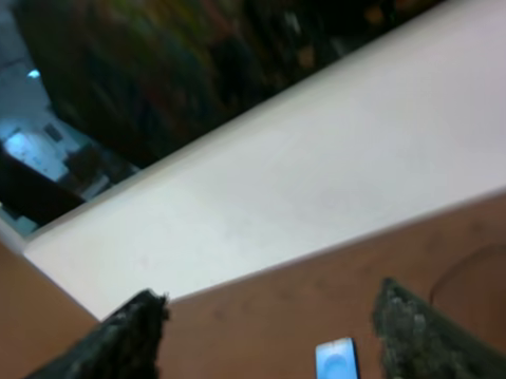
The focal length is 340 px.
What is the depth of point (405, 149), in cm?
68.3
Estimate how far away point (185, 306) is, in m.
0.98
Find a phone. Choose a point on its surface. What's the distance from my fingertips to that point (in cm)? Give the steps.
Where the fingertips would meet: pixel (257, 314), depth ≈ 9.5 cm
Phone: pixel (335, 353), depth ≈ 60.7 cm
Forward = object depth − fingertip depth = 60.7 − 9.5 = 51.2 cm
Right of the fingertips ≈ 13.8 cm
Down from the fingertips ≈ 25.8 cm
Distance = √(forward² + right² + down²) = √(51.2² + 13.8² + 25.8²) = 59.0 cm
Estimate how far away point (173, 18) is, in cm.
68.9
